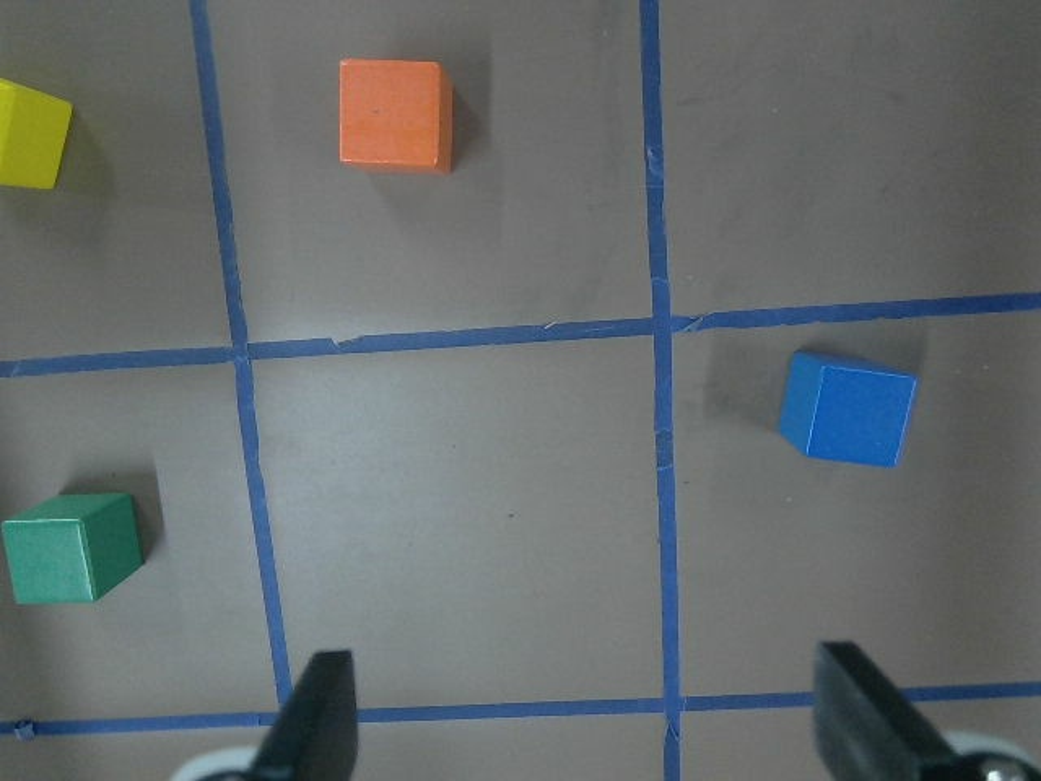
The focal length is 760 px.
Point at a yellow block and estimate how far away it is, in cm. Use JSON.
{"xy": [34, 117], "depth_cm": 39.4}
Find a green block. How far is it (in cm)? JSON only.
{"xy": [74, 545], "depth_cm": 41.6}
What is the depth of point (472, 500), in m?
0.456
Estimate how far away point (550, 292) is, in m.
0.431
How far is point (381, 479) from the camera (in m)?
0.455
